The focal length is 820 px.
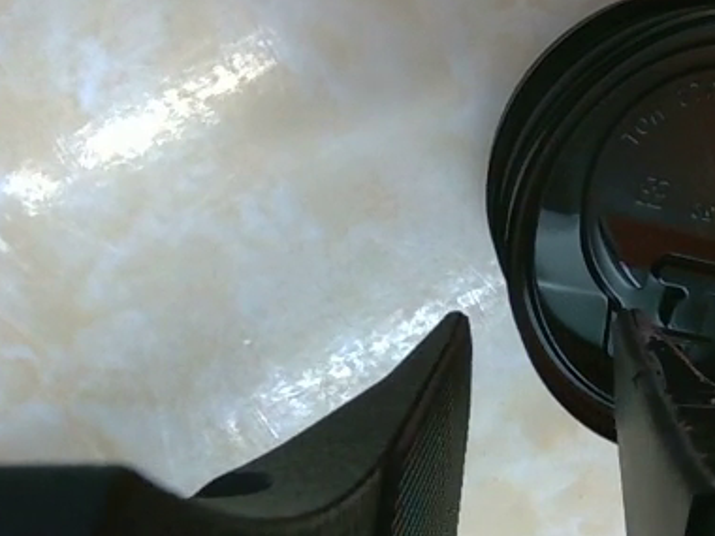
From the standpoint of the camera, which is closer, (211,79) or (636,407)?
(636,407)

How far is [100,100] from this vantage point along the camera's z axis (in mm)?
193

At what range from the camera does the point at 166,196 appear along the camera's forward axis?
7.96 inches

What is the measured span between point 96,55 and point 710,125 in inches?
5.19

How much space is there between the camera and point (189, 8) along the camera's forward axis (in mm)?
185

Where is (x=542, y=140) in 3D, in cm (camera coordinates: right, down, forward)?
(3.6, -2.5, 15.6)

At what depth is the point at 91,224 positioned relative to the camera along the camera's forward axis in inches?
8.06

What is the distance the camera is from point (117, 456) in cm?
23.1

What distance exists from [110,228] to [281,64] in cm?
5.6

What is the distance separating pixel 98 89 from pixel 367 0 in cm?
6.2

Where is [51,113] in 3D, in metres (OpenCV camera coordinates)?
(-0.065, -0.034, 0.194)

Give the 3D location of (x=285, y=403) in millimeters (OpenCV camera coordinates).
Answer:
(-18, 35, 226)

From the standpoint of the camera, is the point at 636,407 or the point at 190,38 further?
the point at 190,38

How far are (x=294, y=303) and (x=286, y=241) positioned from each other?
1.7cm

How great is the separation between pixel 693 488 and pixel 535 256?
0.097 m

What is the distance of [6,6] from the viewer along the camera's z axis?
0.185 m

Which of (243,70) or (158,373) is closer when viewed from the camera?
(243,70)

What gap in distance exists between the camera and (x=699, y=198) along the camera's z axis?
6.31 inches

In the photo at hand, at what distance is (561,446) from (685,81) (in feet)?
0.401

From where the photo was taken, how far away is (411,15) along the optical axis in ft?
0.606

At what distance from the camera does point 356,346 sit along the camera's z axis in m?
0.219

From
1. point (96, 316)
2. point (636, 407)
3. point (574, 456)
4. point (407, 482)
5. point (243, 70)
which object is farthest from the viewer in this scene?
point (574, 456)

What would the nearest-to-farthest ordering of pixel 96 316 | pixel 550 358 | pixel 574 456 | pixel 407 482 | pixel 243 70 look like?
pixel 407 482 → pixel 550 358 → pixel 243 70 → pixel 96 316 → pixel 574 456
